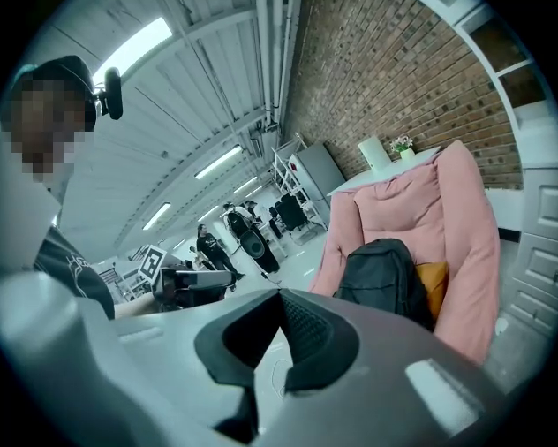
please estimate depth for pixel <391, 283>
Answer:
0.9 ft
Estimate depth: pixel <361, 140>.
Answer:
4.2 ft
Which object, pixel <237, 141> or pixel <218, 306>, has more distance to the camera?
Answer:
pixel <237, 141>
